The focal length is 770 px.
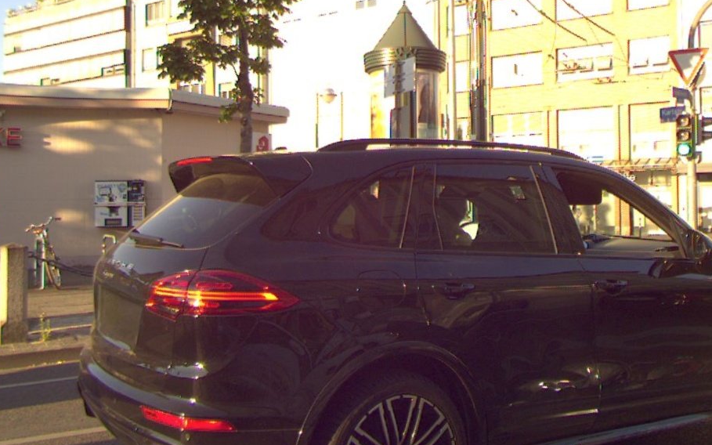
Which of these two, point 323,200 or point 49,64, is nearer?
point 323,200

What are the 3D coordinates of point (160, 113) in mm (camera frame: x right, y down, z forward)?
(-4671, -2529, 18424)

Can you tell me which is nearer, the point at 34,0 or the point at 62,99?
the point at 62,99

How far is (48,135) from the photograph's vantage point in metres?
17.8

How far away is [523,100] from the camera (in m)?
41.5

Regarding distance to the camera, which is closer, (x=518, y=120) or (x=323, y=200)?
(x=323, y=200)

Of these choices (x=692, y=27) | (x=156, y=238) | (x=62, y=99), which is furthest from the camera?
(x=692, y=27)

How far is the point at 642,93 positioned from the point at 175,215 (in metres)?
38.1

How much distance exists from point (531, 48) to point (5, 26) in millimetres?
50105

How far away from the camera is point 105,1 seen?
199 ft

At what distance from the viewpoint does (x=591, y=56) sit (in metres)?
39.4

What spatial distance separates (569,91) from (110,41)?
37.6 m

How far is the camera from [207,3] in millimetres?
9989

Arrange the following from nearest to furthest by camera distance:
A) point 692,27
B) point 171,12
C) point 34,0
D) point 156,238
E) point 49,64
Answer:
point 156,238 → point 171,12 → point 692,27 → point 49,64 → point 34,0

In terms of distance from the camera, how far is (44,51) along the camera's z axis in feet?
215

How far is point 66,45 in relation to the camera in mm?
63828

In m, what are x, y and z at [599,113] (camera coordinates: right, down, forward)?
(12.55, -5.38, 39.35)

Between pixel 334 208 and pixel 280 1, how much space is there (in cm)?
775

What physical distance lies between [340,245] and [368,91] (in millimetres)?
12643

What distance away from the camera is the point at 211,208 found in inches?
126

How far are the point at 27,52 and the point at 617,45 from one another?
2009 inches

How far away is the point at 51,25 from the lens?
64.9 metres

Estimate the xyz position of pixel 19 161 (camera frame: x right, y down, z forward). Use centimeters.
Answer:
(-765, -135, 1761)
